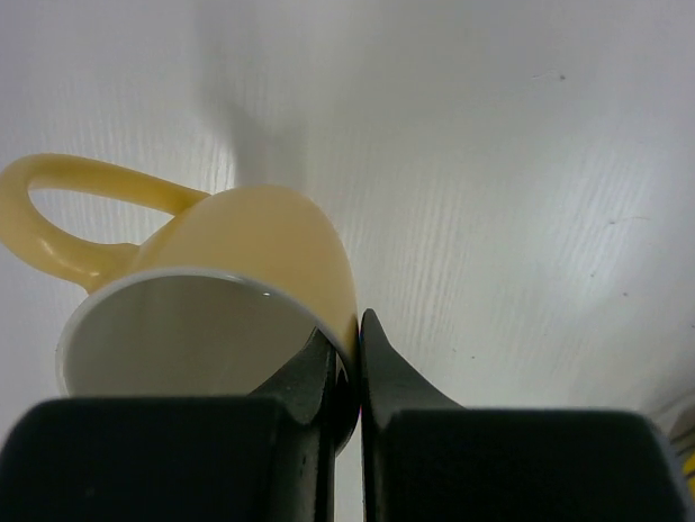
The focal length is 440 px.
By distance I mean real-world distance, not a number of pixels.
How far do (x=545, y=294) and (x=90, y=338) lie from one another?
0.813 feet

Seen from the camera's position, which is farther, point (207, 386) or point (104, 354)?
point (207, 386)

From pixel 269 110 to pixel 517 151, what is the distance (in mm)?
134

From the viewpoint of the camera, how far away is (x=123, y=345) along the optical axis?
5.45 inches

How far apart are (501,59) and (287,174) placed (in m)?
0.124

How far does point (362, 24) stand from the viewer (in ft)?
0.694

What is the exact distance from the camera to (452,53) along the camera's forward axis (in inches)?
8.59

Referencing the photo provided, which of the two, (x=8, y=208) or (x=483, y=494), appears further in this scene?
(x=8, y=208)

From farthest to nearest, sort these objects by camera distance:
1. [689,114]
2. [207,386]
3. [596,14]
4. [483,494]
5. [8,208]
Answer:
[689,114]
[596,14]
[207,386]
[8,208]
[483,494]

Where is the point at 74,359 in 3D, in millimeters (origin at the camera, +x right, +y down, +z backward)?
(-74, 27, -119)

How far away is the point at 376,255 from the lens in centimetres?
25.9

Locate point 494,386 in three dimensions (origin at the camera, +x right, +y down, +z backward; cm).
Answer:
(10.1, 8.7, -30.1)

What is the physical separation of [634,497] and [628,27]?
25.9cm

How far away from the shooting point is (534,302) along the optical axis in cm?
27.6

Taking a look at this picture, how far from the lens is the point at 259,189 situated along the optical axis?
215 mm

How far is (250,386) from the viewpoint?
0.167 metres

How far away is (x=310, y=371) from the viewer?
3.63 inches

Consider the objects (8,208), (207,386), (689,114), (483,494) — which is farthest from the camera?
(689,114)

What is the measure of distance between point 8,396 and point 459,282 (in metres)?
0.300

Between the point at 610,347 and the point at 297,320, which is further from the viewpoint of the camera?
the point at 610,347

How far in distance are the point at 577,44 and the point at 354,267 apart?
0.164 m

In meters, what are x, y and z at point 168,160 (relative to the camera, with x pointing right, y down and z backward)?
(-0.094, -0.053, -0.232)

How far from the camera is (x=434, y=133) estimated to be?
0.233m
